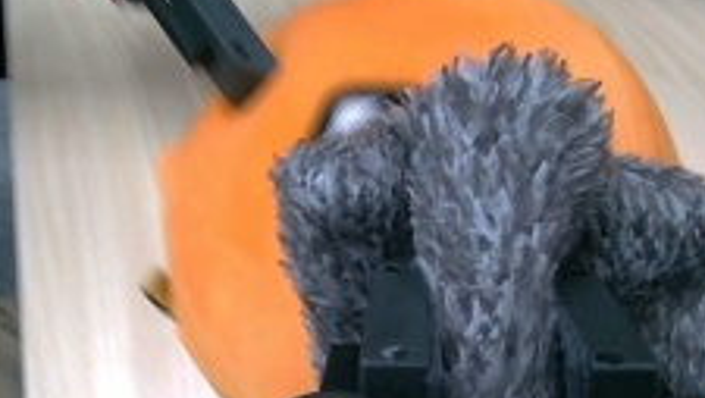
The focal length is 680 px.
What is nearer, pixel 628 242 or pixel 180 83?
pixel 628 242

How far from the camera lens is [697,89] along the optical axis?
261mm

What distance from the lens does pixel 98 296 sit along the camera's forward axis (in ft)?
0.782

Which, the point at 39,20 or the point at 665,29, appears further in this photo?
the point at 39,20

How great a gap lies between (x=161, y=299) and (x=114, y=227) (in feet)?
0.153

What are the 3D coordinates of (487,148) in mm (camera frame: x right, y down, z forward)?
(17, -6, 85)

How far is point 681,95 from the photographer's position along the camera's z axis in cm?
26.0

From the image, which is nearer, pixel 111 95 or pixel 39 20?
pixel 111 95

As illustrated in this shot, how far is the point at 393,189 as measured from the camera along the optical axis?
92 millimetres

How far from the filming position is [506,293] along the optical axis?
0.252 feet

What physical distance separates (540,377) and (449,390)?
1.0 cm

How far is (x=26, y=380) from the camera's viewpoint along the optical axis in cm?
21.8

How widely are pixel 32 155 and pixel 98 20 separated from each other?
10.5cm

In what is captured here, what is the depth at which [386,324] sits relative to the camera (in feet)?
0.252

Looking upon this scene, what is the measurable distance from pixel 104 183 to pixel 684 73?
0.773ft

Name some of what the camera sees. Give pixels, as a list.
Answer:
- toy (230, 239)

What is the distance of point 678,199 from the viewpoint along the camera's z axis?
0.089 m

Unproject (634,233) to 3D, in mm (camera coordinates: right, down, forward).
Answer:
(38, 5, 90)
